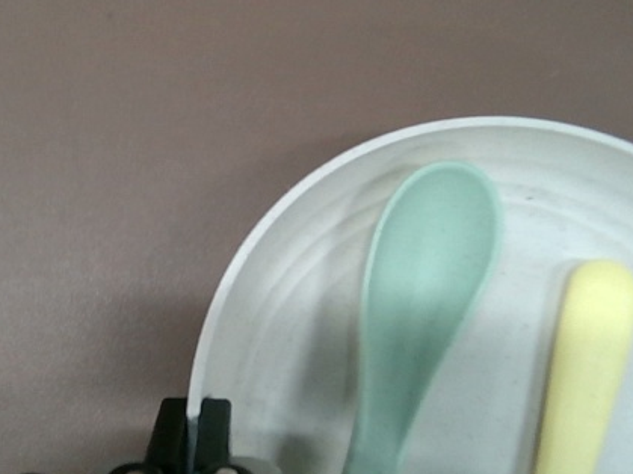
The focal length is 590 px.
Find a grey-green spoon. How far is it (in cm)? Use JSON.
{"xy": [423, 292], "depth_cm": 18.4}
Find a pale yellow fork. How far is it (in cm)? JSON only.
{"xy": [583, 411], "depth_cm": 17.7}
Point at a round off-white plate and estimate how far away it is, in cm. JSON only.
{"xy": [293, 305], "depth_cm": 18.1}
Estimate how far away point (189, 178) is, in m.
0.197
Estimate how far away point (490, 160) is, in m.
0.179
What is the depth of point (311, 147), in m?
0.200
